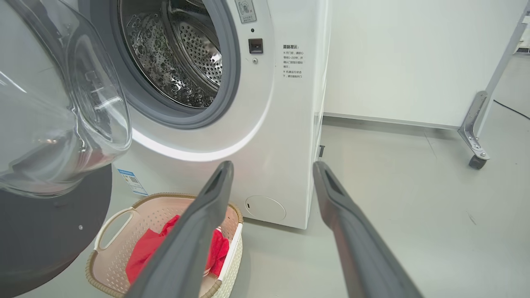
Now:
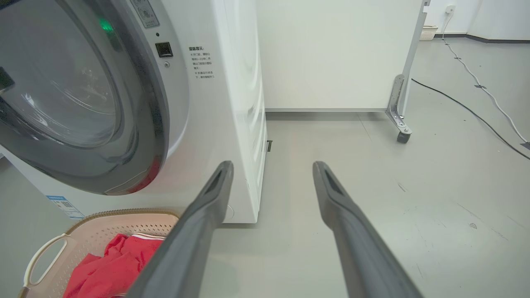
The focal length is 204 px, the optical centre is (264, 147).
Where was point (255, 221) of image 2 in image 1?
[305, 227]
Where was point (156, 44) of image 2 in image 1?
[249, 40]
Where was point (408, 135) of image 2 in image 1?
[484, 161]
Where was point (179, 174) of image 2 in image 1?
[241, 168]
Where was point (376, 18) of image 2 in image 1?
[464, 25]
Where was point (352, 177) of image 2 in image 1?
[414, 198]
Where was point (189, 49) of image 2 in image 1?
[283, 46]
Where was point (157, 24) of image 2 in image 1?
[254, 19]
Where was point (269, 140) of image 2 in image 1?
[321, 145]
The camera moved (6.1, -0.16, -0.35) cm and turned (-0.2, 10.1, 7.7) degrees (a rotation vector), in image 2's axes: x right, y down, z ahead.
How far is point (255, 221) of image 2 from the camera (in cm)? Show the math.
Same point in image 1: (305, 227)
Lens distortion: small
With the camera's turn undone = (305, 227) rotated by (0.2, -10.1, -7.7) degrees = (279, 221)
Shift in x = 279 - 255 = 24 px
Pixels from centre = 279 - 264 = 15 px
Depth = (focal length * move right - pixels from centre * move ahead) / shift = (204 * 6.1 - 15 * (-0.35)) / 24 = (1244.4 - (-5.25)) / 24 = 1249.65 / 24 = 52.1 cm
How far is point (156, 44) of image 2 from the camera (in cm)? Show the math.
Same point in image 1: (249, 40)
Lens distortion: small
With the camera's turn undone = (249, 40) rotated by (0.2, -10.1, -7.7) degrees = (197, 41)
Shift in x = 197 - 156 = 41 px
Pixels from centre = 197 - 264 = -67 px
Depth = (focal length * move right - pixels from centre * move ahead) / shift = (204 * 6.1 - (-67) * (-0.35)) / 41 = (1244.4 - 23.45) / 41 = 1220.95 / 41 = 29.8 cm
